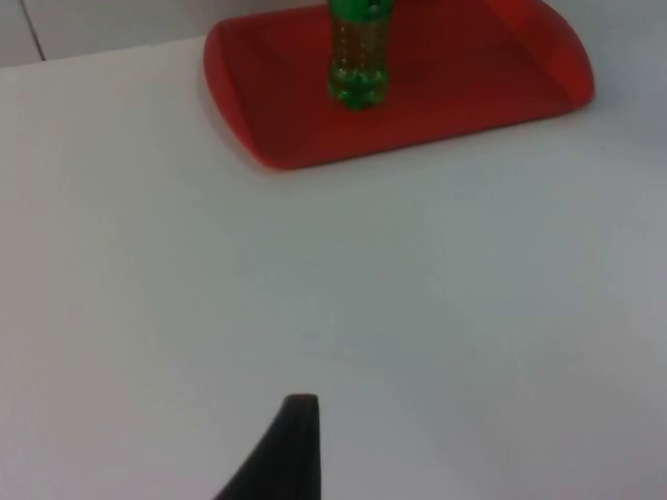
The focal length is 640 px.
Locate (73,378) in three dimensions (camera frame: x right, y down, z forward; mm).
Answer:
(-183, 81, 446)

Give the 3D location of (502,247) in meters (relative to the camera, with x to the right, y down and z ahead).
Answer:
(0.136, -0.012, 0.528)

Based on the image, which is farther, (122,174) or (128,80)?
(128,80)

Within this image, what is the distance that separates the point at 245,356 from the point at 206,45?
36.5cm

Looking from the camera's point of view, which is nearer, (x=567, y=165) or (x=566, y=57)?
(x=567, y=165)

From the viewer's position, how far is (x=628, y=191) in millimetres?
573

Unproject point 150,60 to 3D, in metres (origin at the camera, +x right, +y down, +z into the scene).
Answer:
(-0.201, -0.216, 0.694)

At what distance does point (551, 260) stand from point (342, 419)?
220 millimetres

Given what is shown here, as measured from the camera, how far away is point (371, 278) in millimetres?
505

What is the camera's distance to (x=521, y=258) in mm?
521

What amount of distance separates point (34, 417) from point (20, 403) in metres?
0.02

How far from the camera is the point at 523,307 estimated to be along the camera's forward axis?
48.9cm

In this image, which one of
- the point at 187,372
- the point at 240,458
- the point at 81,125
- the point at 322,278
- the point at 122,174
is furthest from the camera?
the point at 81,125

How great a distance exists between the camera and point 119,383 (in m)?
0.44

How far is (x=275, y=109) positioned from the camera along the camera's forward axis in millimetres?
635

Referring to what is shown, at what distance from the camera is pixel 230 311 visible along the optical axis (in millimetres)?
483

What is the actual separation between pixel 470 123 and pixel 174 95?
0.30m

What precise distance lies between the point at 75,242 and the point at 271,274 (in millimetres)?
165

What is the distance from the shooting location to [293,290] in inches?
19.56

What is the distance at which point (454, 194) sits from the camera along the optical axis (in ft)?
1.86

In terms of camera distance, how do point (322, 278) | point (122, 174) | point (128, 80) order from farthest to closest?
point (128, 80) → point (122, 174) → point (322, 278)

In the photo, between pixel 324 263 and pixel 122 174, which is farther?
pixel 122 174

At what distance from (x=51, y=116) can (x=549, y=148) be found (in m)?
0.48
